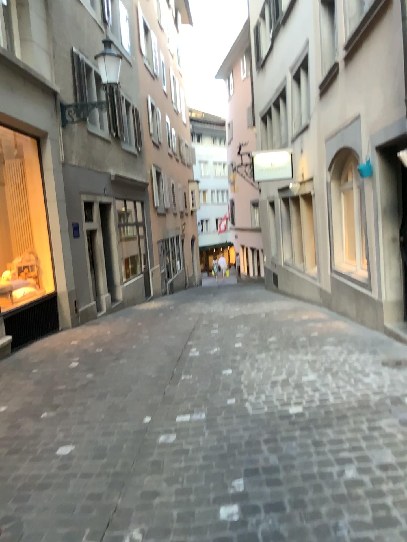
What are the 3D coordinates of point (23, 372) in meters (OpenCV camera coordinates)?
(-2.00, 1.20, 4.99)

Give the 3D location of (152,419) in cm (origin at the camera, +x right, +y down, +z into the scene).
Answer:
(-39, 120, 347)

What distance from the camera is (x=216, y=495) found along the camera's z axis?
7.68ft

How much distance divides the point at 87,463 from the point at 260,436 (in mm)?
1127

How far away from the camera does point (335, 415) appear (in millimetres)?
3180

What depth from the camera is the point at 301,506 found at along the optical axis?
85.5 inches

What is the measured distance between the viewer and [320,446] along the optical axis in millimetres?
2742

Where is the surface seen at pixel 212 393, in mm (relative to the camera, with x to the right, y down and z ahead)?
(83, 1134, 3934)

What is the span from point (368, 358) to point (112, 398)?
2.52 metres

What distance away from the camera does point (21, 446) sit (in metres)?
3.06

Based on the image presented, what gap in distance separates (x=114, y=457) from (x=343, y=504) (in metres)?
1.43

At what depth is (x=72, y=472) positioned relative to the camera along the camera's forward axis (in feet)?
8.83

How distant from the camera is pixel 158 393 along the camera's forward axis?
160 inches

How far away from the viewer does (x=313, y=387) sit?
3.78 m

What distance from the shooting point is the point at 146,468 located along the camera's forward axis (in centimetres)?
270
